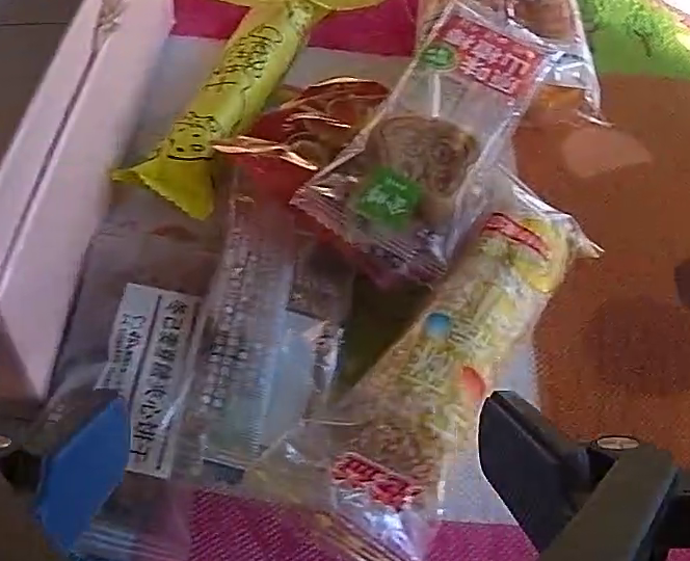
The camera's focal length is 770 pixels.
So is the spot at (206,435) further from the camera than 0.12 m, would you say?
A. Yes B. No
A.

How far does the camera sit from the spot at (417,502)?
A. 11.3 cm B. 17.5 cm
B.

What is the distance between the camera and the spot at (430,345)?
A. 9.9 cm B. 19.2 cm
B.

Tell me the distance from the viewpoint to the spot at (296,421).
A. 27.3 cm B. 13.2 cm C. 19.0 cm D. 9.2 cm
C.

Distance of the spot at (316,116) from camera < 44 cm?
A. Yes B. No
A.

